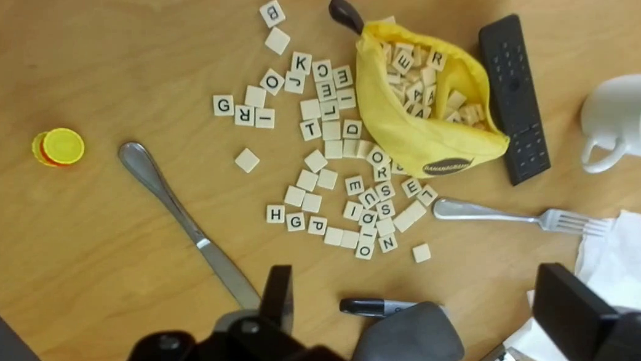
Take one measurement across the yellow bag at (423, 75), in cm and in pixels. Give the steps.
Actual size ≈ 12.1 cm
Edges: (357, 98), (473, 59)
Size in pixels = √((473 − 357)² + (98 − 59)²) = 122 px
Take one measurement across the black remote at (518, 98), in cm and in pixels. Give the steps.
Actual size ≈ 4.8 cm
Edges: (491, 104), (535, 95)
Size in pixels = √((535 − 491)² + (104 − 95)²) = 45 px
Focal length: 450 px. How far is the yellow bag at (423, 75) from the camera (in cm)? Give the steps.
Depth = focal length × actual size / size in pixels = 450 × 12.1 / 122 = 44.6 cm
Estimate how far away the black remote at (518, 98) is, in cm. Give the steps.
Depth = focal length × actual size / size in pixels = 450 × 4.8 / 45 = 48.0 cm
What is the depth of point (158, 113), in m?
0.437
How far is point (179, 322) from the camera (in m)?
0.503
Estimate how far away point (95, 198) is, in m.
0.449
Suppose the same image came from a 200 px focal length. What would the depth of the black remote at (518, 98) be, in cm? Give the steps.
Depth = focal length × actual size / size in pixels = 200 × 4.8 / 45 = 21.3 cm
